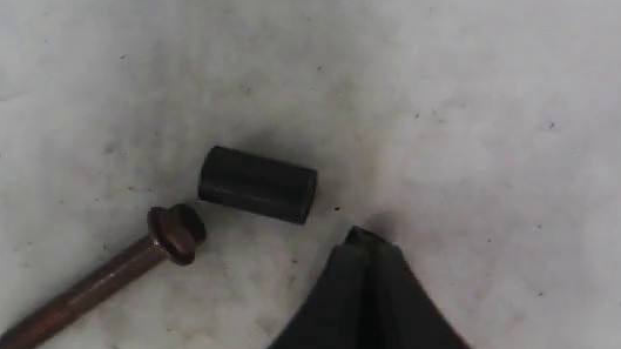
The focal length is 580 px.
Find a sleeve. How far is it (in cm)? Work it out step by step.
Pixel: (258, 185)
Opposite edges: (201, 170), (313, 198)
Size in the image = √((313 − 201)² + (198 − 170)²) = 115 px
Real size ≈ 3.6 cm
Depth = focal length × real size ÷ size in the image = 580 × 3.6 ÷ 115 = 18.2 cm
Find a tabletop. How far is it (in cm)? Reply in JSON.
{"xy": [507, 42], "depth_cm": 19.6}
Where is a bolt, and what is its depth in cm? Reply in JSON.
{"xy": [98, 293], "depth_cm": 18.0}
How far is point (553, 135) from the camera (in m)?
0.19
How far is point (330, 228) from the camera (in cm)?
19.1
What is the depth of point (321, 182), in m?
0.19
